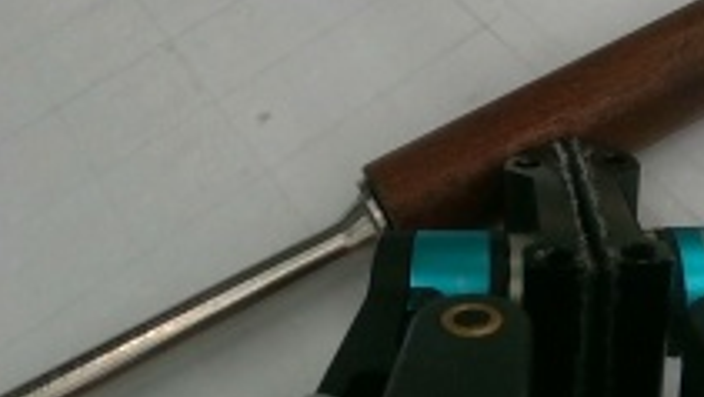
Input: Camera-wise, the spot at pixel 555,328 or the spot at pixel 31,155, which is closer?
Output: The spot at pixel 555,328 sits closer.
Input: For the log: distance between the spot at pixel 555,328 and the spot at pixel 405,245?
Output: Roughly 0.7 inches in a straight line.
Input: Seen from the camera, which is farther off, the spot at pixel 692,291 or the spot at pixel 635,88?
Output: Probably the spot at pixel 635,88.
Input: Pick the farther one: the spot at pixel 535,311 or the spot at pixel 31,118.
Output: The spot at pixel 31,118, by depth.
